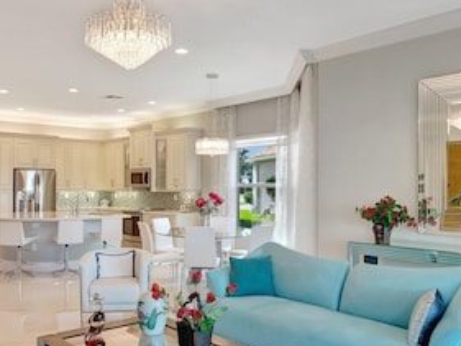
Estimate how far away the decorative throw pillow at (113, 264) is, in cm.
489.3
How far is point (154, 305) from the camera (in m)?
2.902
